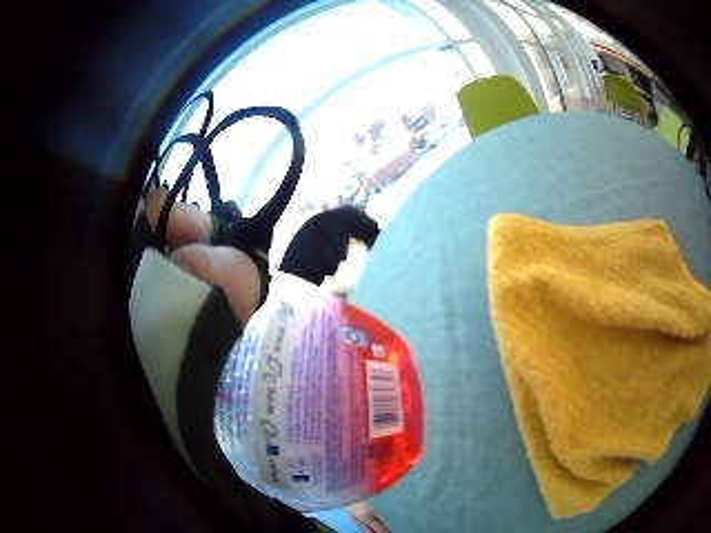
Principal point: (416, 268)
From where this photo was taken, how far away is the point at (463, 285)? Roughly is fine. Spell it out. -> eight inches
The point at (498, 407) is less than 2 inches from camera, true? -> no
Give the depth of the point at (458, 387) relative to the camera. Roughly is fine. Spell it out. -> five inches
